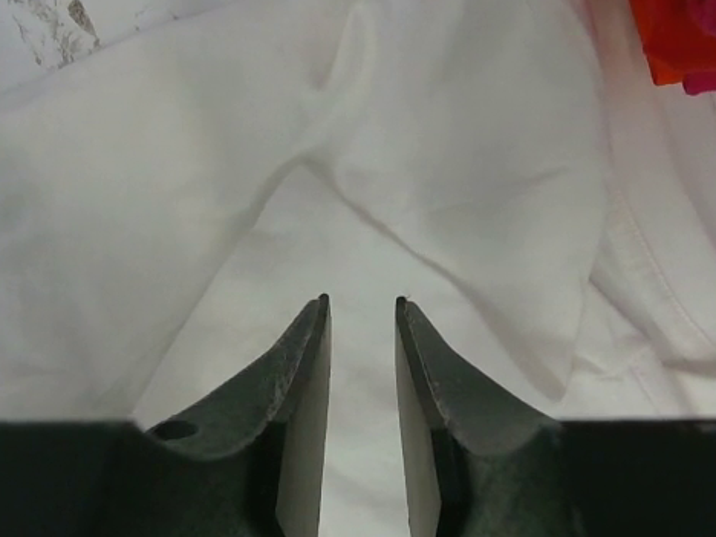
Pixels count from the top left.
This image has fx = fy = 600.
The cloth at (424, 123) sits 8 centimetres from the gripper's fingertips.
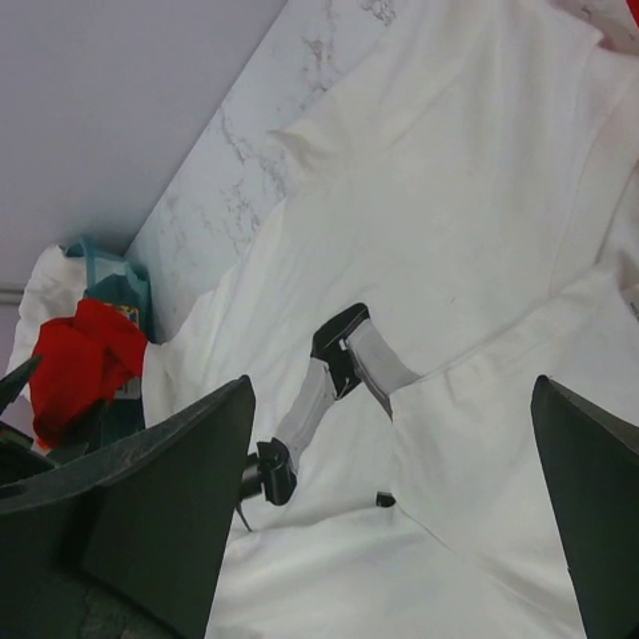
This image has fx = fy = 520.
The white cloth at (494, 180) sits 20 centimetres from the gripper's fingertips.
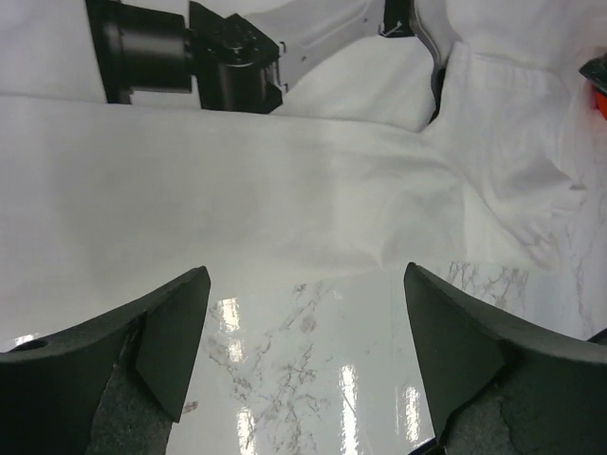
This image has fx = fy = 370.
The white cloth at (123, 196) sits 11 centimetres from the gripper's fingertips.
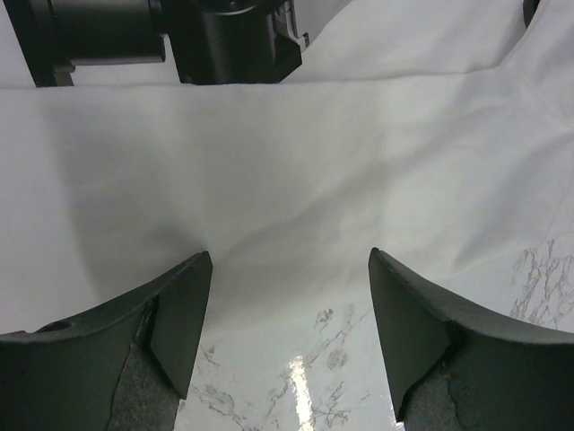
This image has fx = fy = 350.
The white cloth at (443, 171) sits 10 centimetres from the gripper's fingertips.
